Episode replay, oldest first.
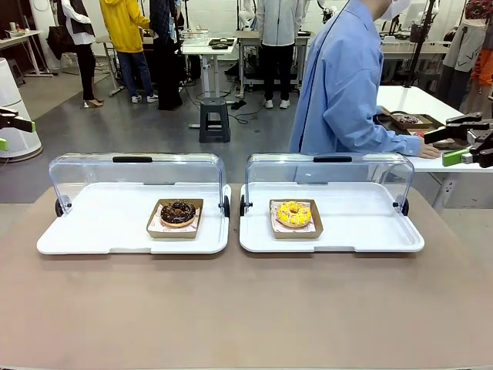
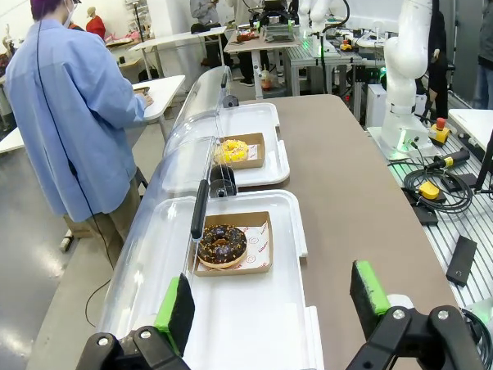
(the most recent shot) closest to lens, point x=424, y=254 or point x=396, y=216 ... point x=424, y=254
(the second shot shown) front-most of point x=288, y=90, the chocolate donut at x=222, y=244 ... the chocolate donut at x=222, y=244
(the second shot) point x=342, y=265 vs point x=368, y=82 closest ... point x=342, y=265
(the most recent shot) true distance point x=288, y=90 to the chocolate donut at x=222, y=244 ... 254 cm
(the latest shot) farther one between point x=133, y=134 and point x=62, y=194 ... point x=133, y=134
